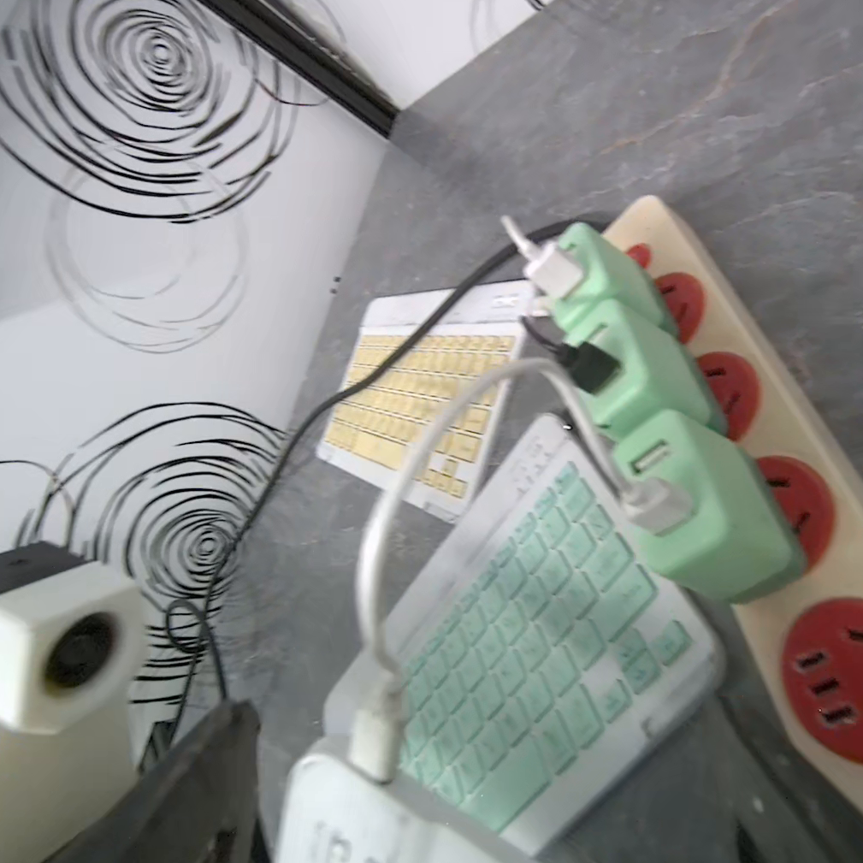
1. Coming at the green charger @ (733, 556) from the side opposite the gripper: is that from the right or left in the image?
Right
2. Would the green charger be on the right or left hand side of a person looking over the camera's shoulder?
Right
